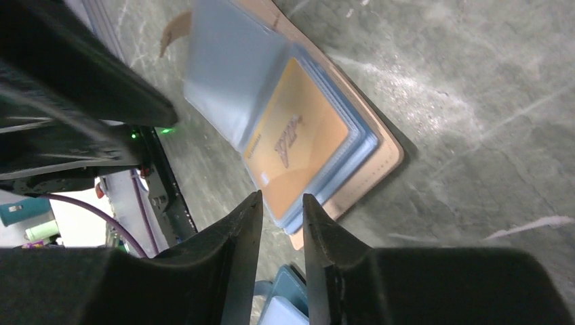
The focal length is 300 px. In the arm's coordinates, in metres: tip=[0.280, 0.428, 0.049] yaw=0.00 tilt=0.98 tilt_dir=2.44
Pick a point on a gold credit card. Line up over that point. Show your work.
Gold credit card: pixel (300, 133)
Where the gripper would land: (311, 187)
Gap right in the picture ≈ -0.008 m
Gap up in the picture ≈ 0.030 m
Picture right, in the arm's axes = (cos(yaw), sin(yaw)) = (cos(0.00), sin(0.00)) = (1.000, 0.000)
Picture up, in the arm's axes = (-sin(yaw), cos(yaw)) = (0.000, 1.000)
Move = gap right × picture right + gap up × picture up = -0.008 × (1.000, 0.000) + 0.030 × (0.000, 1.000) = (-0.008, 0.030) m
Goal = tip + move = (0.280, 0.428) + (-0.008, 0.030) = (0.272, 0.458) m
Distance to move = √((-0.008)² + 0.030²) = 0.031 m
Lined up already (within 0.02 m)? 0.031 ≥ 0.02, so no
